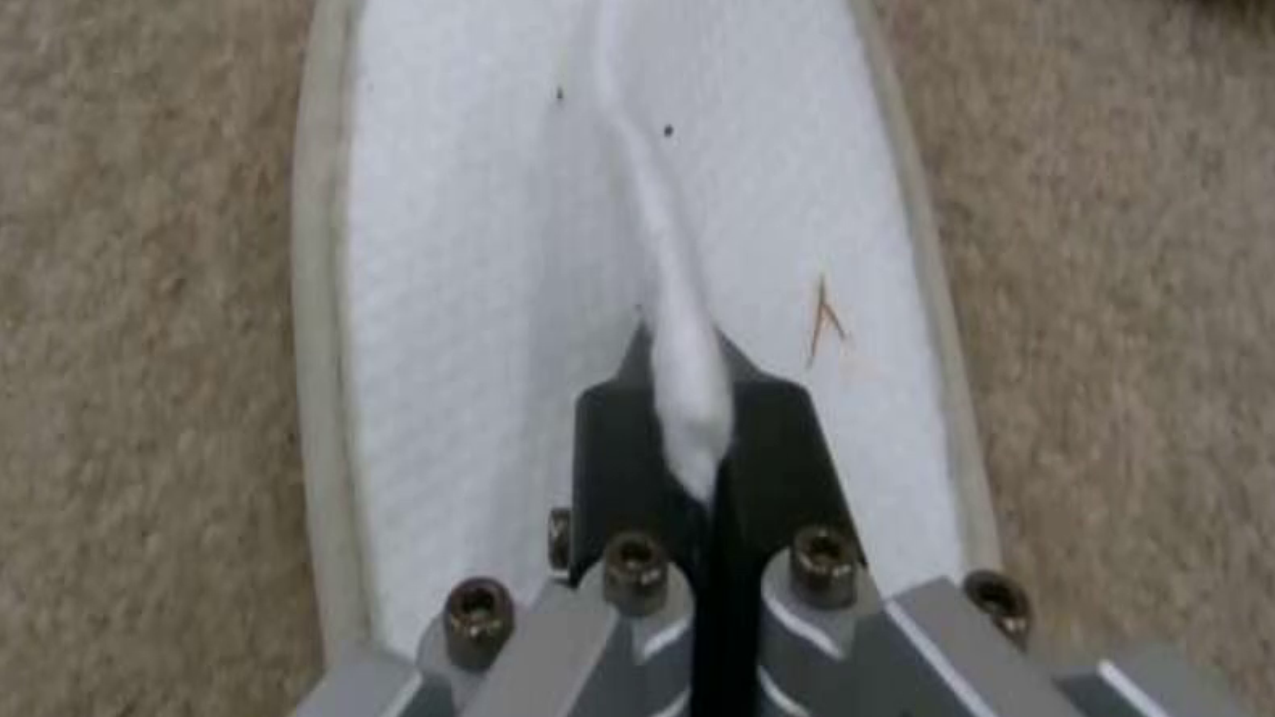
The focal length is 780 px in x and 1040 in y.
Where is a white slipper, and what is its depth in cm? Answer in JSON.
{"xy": [469, 253], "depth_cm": 13.5}
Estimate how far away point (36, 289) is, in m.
0.13
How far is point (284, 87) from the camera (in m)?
0.15
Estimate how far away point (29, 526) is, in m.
0.12
